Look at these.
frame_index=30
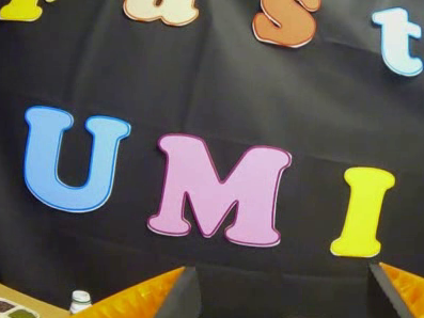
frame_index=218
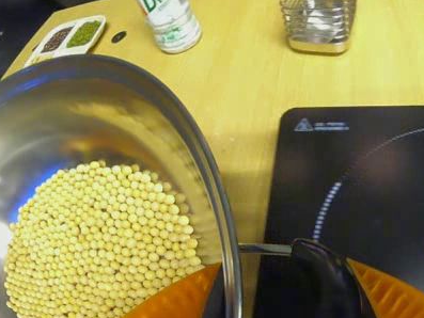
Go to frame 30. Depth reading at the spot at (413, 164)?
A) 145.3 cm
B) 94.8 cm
B)
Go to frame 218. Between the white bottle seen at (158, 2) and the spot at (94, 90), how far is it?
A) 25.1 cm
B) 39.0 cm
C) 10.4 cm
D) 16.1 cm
A)
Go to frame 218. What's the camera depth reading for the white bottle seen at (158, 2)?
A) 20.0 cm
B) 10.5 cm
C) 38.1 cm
C)
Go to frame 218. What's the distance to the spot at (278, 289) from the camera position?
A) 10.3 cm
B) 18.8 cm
B)
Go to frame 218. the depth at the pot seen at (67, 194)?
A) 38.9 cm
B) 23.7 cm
B)
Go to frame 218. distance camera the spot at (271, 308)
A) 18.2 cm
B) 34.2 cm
A)
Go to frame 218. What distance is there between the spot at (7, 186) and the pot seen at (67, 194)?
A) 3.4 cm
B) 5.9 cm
B)
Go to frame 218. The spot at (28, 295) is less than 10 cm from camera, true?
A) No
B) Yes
A)
